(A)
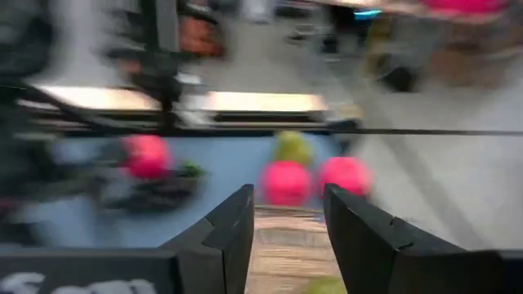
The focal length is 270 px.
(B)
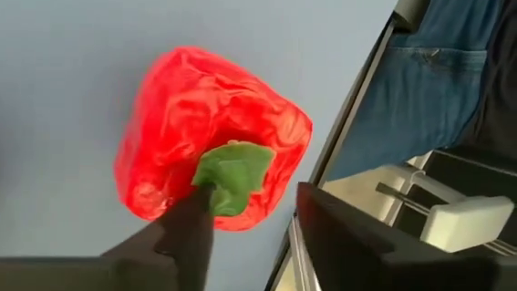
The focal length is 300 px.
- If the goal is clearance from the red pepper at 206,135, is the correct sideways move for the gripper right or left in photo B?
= right
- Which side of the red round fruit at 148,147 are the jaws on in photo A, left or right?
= right
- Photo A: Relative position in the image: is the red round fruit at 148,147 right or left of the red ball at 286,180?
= left
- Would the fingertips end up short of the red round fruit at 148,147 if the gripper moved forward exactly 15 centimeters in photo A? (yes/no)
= Yes
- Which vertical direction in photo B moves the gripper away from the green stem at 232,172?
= down
